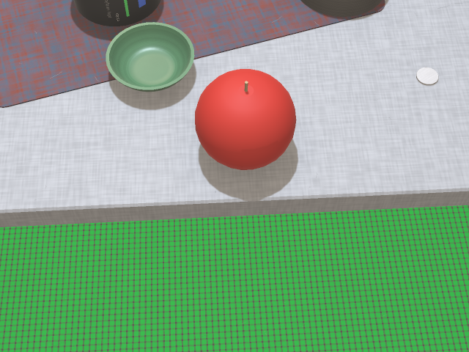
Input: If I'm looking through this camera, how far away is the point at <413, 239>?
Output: 1437mm.
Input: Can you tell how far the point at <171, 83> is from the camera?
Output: 656mm.
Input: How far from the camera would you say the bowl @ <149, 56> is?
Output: 694mm.
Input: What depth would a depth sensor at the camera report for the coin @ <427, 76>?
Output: 687mm.
